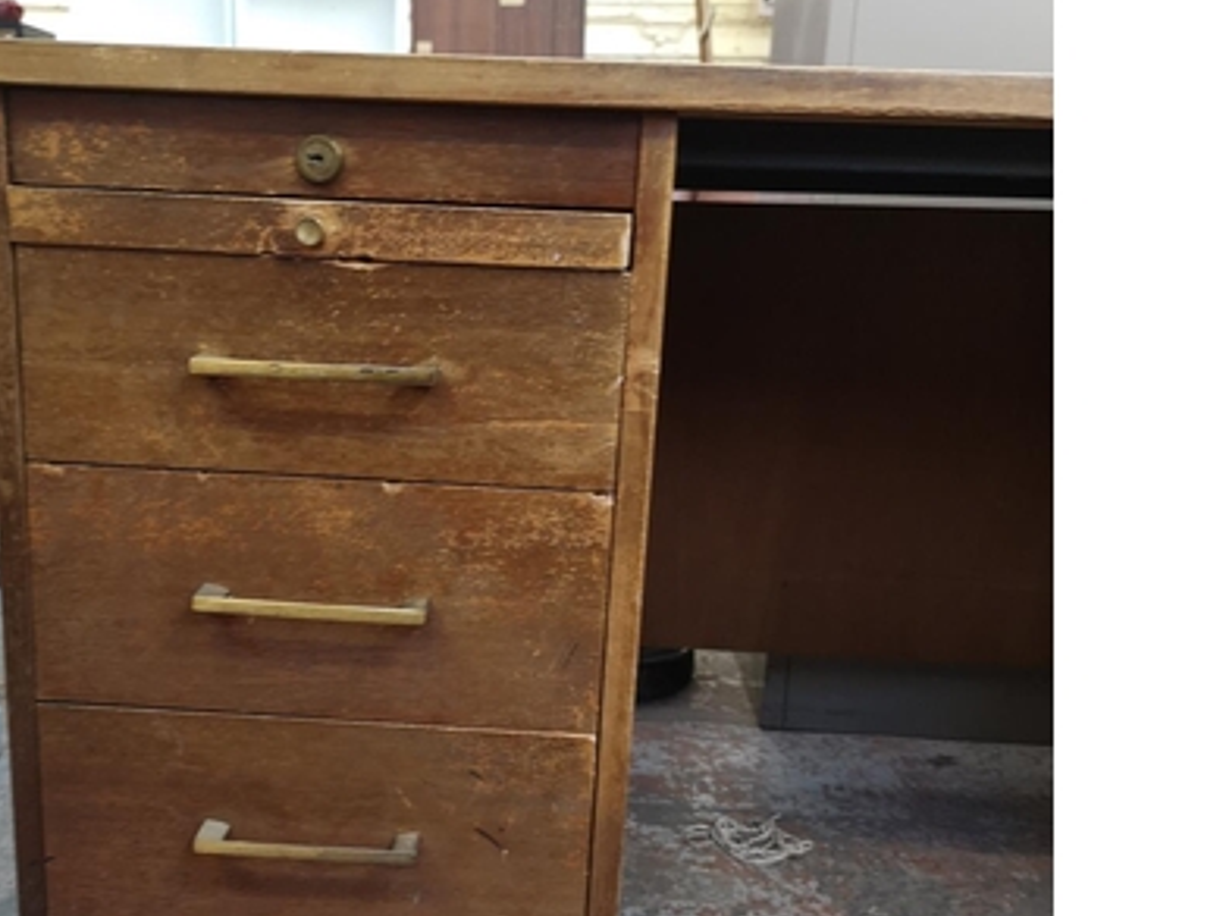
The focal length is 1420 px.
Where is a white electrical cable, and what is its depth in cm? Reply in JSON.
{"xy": [751, 842], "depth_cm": 137.5}
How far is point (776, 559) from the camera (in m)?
1.440
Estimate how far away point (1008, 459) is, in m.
1.395
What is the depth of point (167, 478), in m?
0.830
